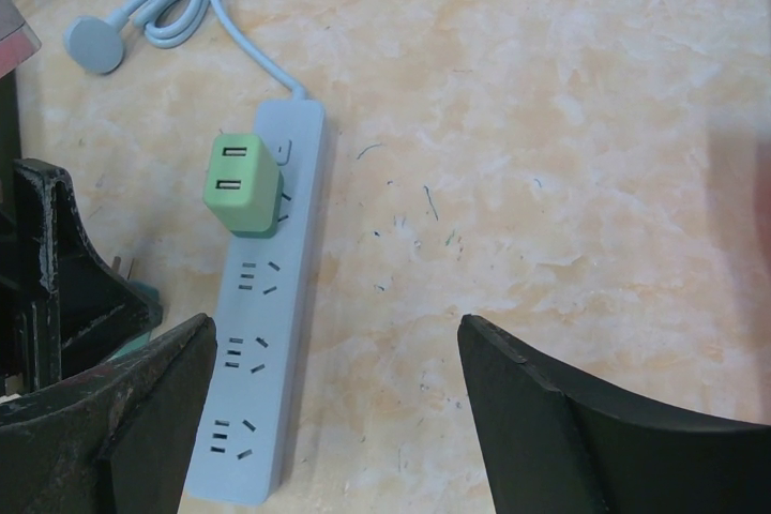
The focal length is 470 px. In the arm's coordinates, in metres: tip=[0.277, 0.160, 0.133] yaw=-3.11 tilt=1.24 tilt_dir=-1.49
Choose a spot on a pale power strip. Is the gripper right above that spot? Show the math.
Pale power strip: at (240, 443)
Spot straight below the gripper: (371, 372)
Offset right in the picture ≈ -0.063 m
Offset up in the picture ≈ -0.037 m
Picture right, in the arm's axes = (cos(yaw), sin(yaw)) = (cos(-3.11), sin(-3.11)) = (-1.000, -0.032)
Picture up, in the arm's axes = (-sin(yaw), cos(yaw)) = (0.032, -1.000)
Move = offset right × picture right + offset up × picture up = -0.063 × (-1.000, -0.032) + (-0.037) × (0.032, -1.000) = (0.062, 0.039) m
Goal = tip + move = (0.277, 0.160) + (0.062, 0.039) = (0.339, 0.199) m
Length of the move = √(0.062² + 0.039²) = 0.073 m
Lined up (within 0.02 m)? 0.073 ≥ 0.02, so no
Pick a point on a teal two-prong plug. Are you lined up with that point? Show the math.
Teal two-prong plug: at (243, 187)
Spot straight below the gripper: (371, 372)
Offset right in the picture ≈ -0.054 m
Offset up in the picture ≈ 0.078 m
Picture right, in the arm's axes = (cos(yaw), sin(yaw)) = (cos(-3.11), sin(-3.11)) = (-1.000, -0.032)
Picture up, in the arm's axes = (-sin(yaw), cos(yaw)) = (0.032, -1.000)
Move = offset right × picture right + offset up × picture up = -0.054 × (-1.000, -0.032) + 0.078 × (0.032, -1.000) = (0.056, -0.076) m
Goal = tip + move = (0.277, 0.160) + (0.056, -0.076) = (0.333, 0.084) m
Length of the move = √(0.056² + (-0.076)²) = 0.094 m
Lined up (within 0.02 m)? 0.094 ≥ 0.02, so no
